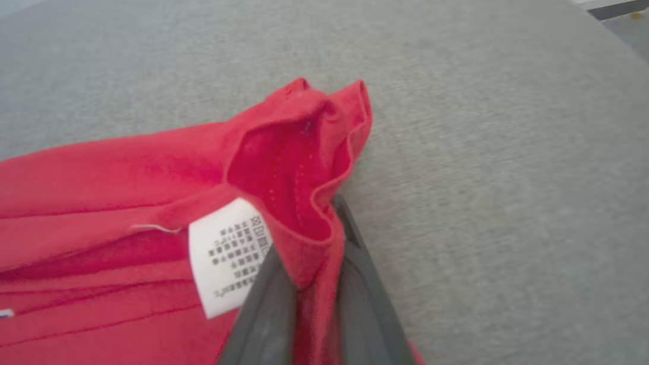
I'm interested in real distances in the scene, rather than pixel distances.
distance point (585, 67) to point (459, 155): 8.6 centimeters
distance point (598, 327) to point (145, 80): 22.7 centimeters
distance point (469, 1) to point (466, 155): 10.9 centimeters
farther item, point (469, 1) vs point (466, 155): point (469, 1)
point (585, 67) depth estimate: 13.7 centimeters
